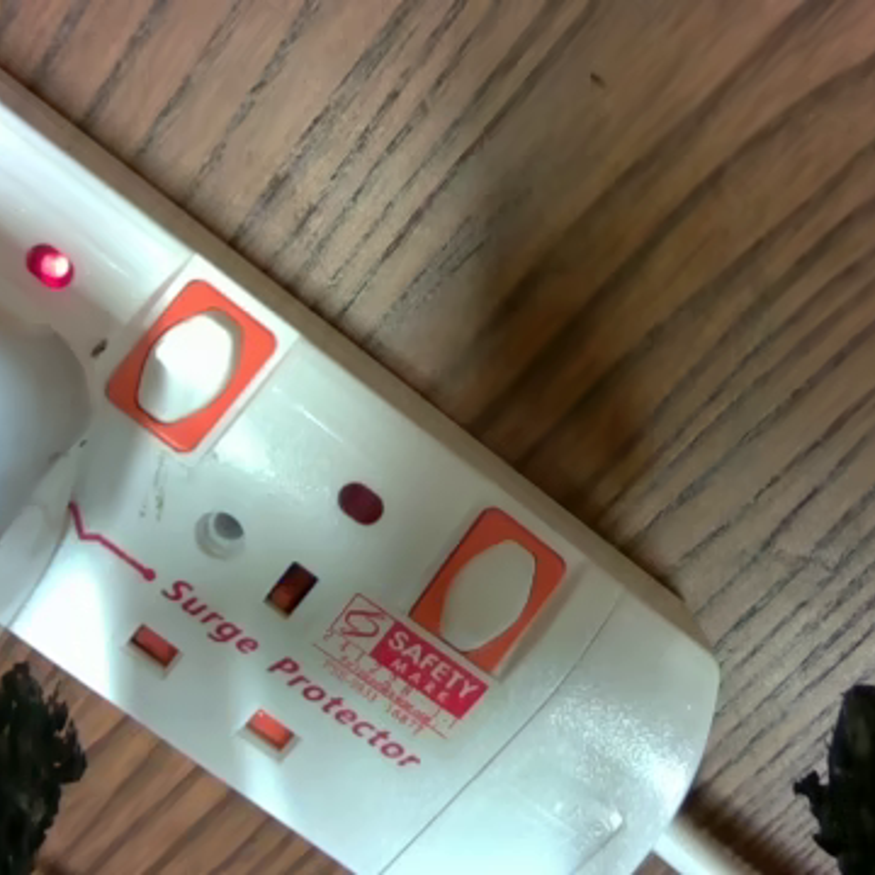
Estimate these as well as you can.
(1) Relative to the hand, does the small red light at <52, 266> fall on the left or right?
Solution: Left
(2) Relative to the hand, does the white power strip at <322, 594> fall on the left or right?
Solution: Left
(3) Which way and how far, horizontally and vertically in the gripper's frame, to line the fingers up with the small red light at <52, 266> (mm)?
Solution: 56 mm left; 47 mm up
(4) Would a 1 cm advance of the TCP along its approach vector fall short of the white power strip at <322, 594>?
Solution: Yes
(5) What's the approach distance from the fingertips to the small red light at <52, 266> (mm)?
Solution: 38 mm
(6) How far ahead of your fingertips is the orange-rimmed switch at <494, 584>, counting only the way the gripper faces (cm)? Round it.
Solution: 3 cm
